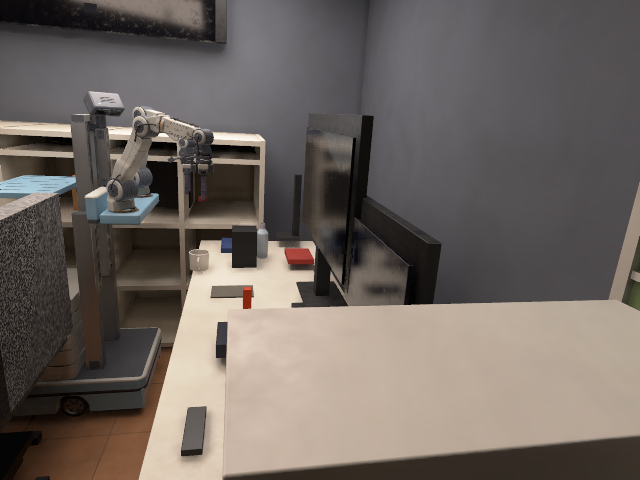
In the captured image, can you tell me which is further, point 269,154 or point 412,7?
point 269,154

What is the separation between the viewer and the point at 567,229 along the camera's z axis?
131.3 cm

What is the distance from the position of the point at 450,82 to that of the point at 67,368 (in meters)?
2.297

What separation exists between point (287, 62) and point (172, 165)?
1.222 metres

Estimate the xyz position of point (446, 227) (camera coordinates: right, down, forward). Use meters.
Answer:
(0.604, -0.060, 2.062)

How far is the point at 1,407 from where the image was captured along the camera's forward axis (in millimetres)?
1395

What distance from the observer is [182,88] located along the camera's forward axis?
125.80 inches

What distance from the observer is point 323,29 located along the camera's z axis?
3261mm

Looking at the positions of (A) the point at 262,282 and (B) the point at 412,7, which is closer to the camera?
(A) the point at 262,282

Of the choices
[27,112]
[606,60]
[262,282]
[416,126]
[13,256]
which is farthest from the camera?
[27,112]

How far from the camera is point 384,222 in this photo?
111.1 cm

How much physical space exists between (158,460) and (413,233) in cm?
79.2

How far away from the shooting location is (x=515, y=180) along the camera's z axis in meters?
1.558

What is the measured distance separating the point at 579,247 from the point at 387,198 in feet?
5.411

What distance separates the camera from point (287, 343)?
15.36 inches

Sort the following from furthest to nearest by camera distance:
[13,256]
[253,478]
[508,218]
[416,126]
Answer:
[416,126] → [508,218] → [13,256] → [253,478]

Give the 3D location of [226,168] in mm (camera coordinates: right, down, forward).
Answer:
(-712, -545, 3290)

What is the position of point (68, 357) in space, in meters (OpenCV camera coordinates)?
(-1.218, 0.569, 2.092)

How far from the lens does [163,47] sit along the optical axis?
10.161 feet

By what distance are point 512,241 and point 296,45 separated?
2.404m

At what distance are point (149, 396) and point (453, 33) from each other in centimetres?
242.8

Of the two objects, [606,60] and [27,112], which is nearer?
[606,60]

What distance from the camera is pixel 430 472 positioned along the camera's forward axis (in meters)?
0.273
